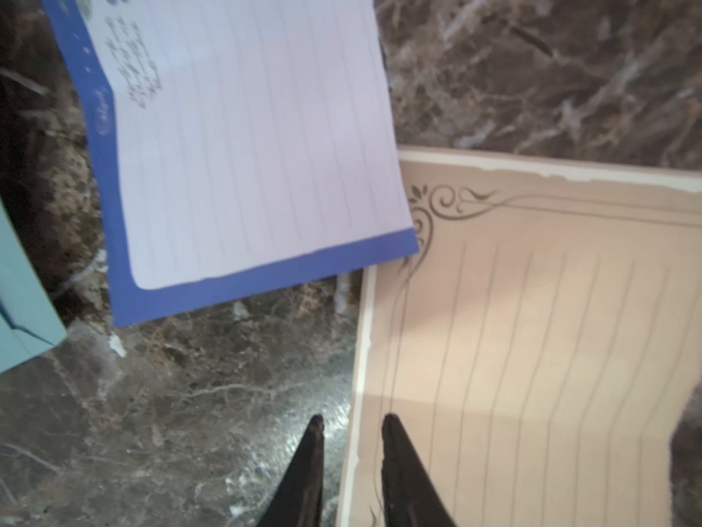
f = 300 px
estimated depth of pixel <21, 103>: 4.8 in
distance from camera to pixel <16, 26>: 4.6 in
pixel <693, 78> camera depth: 3.8 in
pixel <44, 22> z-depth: 4.5 in
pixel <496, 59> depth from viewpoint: 4.0 in
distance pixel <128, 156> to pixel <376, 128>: 4.0 in
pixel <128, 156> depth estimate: 4.8 in
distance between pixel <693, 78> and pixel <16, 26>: 9.7 in
